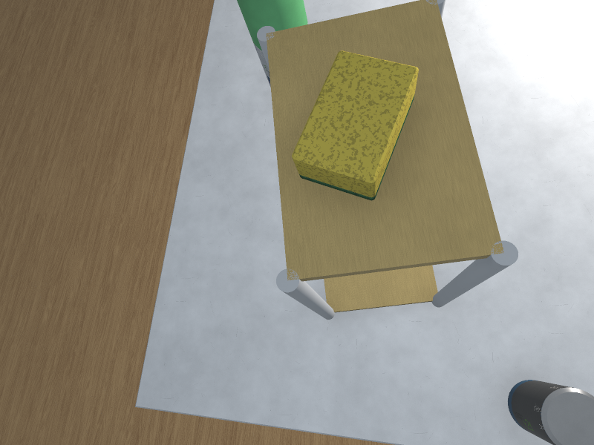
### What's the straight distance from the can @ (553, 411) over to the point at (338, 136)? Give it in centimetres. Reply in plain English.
The distance from the can @ (553, 411) to the point at (338, 136) is 38.0 cm.

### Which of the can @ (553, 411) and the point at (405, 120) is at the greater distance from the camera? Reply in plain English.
Of the can @ (553, 411) and the point at (405, 120), the one sitting further away is the can @ (553, 411).

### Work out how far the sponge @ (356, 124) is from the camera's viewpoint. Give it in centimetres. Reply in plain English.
The distance between the lens and the sponge @ (356, 124) is 30.5 cm.

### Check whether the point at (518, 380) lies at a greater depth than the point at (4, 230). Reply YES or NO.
NO

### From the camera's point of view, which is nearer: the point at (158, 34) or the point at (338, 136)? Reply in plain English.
In the depth comparison of the point at (158, 34) and the point at (338, 136), the closer one is the point at (338, 136).

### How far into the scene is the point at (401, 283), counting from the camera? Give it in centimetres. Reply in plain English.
The point at (401, 283) is at a depth of 59.8 cm.

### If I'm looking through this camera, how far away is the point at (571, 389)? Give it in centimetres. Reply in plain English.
Relative to the camera, the point at (571, 389) sits at a depth of 43.0 cm.

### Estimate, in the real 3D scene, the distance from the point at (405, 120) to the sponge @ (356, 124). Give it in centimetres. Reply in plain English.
The 3D distance between the point at (405, 120) and the sponge @ (356, 124) comes to 6.2 cm.

